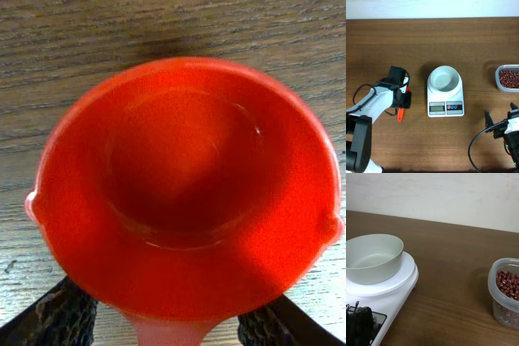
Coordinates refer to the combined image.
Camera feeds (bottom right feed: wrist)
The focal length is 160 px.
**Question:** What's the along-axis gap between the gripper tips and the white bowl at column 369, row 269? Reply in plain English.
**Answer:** The forward offset of the white bowl at column 369, row 269 from the gripper's fingertips along the gripper's axis is 0.140 metres.

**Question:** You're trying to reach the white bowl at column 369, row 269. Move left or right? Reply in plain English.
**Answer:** Relative to my fingers, the white bowl at column 369, row 269 is on my left.

